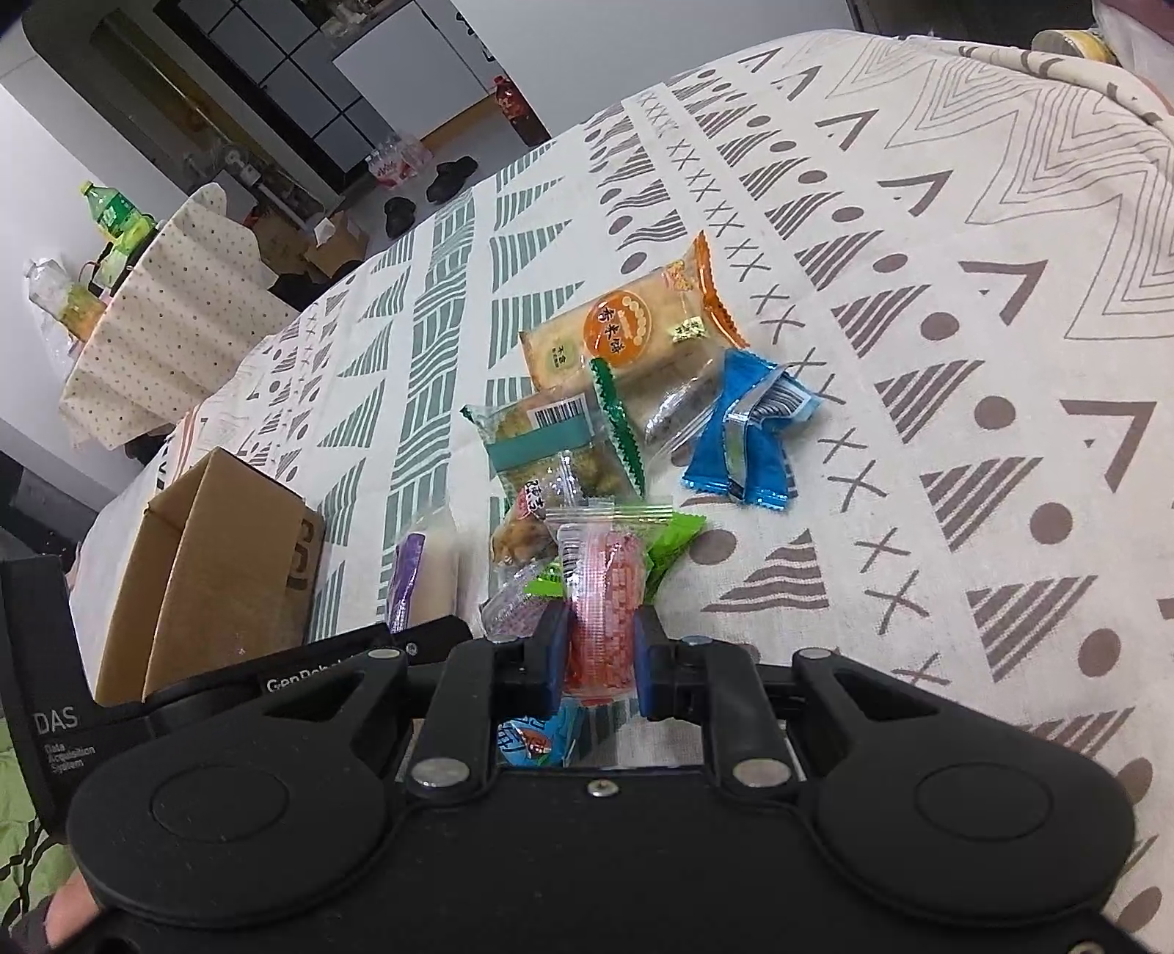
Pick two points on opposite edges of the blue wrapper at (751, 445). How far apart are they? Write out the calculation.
Real span ≈ 5.4 cm
Endpoints: (733, 498), (779, 367)
Span in the image = sqrt((779 - 733)^2 + (498 - 367)^2) = 139 px
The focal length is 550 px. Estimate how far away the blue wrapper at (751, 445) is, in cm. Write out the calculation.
Distance = focal length * real span / span in the image = 550 * 5.4 / 139 = 21.4 cm
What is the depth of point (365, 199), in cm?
235.1
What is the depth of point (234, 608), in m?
0.251
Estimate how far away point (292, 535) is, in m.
0.305
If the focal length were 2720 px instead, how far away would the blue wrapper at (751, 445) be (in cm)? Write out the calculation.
Distance = focal length * real span / span in the image = 2720 * 5.4 / 139 = 105.7 cm
